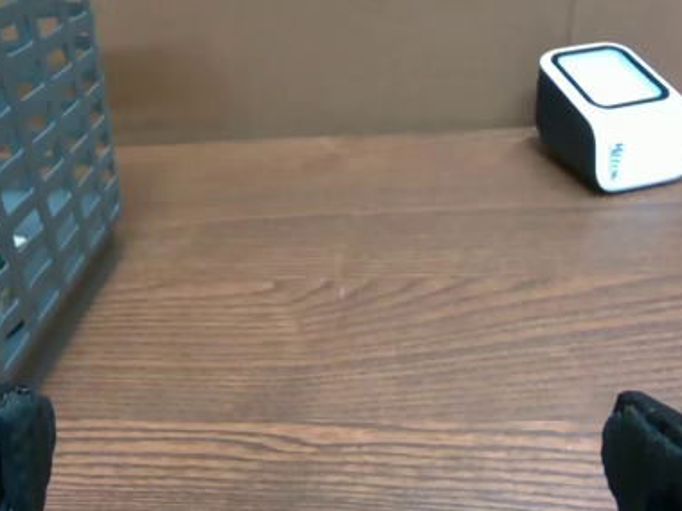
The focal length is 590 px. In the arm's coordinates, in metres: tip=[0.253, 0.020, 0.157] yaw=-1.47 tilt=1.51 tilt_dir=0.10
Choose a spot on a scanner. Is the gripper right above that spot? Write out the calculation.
Scanner: at (616, 117)
Where the gripper would land: below the image
Offset right in the image ≈ 0.221 m
Offset up in the image ≈ 0.360 m
Image right, in the arm's axes = (cos(yaw), sin(yaw)) = (cos(-1.47), sin(-1.47)) = (0.101, -0.995)
Image up, in the arm's axes = (-sin(yaw), cos(yaw)) = (0.995, 0.101)
Move = offset right × image right + offset up × image up = 0.221 × (0.101, -0.995) + 0.360 × (0.995, 0.101) = (0.381, -0.184) m
Target = tip + move = (0.253, 0.020) + (0.381, -0.184) = (0.634, -0.164) m
Distance to move = √(0.381² + (-0.184)²) = 0.423 m
Lined up (within 0.02 m)? 0.423 ≥ 0.02, so no
